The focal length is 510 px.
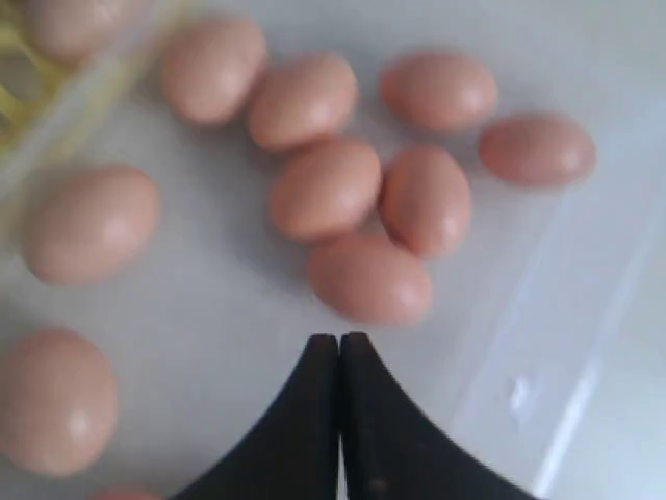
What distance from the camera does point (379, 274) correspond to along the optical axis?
21.9cm

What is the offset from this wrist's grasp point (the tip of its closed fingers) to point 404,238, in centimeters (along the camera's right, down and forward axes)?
(3.1, -3.0, 11.1)

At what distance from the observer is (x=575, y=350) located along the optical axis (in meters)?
0.289

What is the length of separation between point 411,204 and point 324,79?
0.070 m

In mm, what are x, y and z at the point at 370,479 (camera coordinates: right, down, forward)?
(5, 31, 64)

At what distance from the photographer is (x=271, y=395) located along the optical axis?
0.245 m

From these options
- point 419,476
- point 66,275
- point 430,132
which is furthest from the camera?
point 430,132

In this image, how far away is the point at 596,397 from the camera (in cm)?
28.7

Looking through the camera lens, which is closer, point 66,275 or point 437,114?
point 66,275

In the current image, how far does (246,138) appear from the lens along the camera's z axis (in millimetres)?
265

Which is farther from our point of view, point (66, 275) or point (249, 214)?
point (249, 214)

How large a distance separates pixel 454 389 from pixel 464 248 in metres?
0.074

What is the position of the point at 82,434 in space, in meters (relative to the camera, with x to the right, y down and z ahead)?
(-0.090, 0.074, 0.187)

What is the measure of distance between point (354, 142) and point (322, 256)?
57 millimetres

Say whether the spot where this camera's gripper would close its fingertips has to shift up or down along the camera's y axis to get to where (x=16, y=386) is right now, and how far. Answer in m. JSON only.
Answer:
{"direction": "down", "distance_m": 0.023}

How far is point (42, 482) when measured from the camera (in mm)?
219

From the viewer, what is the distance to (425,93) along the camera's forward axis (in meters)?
0.246

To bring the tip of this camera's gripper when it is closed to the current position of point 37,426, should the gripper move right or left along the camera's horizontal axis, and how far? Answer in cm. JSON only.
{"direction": "left", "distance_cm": 10.5}

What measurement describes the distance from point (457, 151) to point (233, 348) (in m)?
0.163

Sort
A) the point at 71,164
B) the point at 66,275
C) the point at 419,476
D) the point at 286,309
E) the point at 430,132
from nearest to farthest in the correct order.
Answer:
the point at 419,476
the point at 66,275
the point at 71,164
the point at 286,309
the point at 430,132

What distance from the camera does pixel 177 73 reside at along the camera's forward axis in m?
0.224

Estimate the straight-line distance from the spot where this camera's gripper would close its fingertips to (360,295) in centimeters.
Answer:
9.6

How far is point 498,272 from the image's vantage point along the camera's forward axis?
28.4 cm

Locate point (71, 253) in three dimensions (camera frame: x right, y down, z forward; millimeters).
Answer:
(-99, 9, 196)

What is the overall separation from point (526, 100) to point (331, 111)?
0.143 m

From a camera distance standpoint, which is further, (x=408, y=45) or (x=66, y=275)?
(x=408, y=45)

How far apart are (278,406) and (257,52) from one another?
19.0 cm
